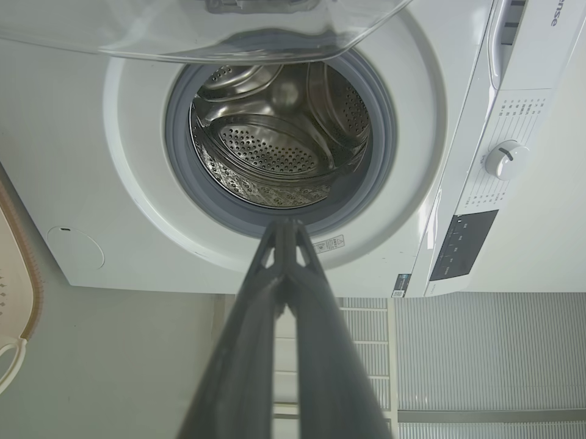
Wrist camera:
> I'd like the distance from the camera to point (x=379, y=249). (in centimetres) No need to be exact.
54 centimetres
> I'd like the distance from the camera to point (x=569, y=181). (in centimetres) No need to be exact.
49 centimetres
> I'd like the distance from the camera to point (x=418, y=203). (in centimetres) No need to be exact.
48 centimetres
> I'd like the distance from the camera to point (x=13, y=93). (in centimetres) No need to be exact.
40 centimetres
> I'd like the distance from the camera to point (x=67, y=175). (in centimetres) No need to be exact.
48 centimetres
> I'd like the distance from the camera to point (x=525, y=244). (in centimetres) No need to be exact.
57 centimetres
